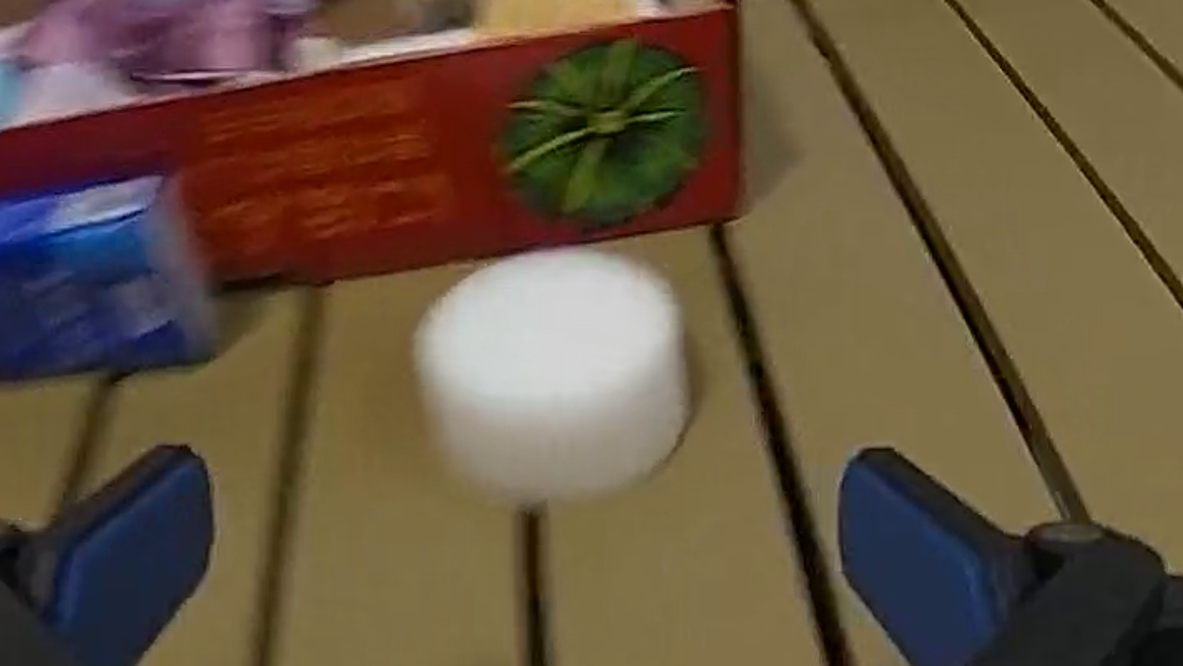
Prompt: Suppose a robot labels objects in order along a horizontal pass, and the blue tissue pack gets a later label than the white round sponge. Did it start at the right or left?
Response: right

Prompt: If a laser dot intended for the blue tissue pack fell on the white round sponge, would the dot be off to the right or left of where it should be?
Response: right

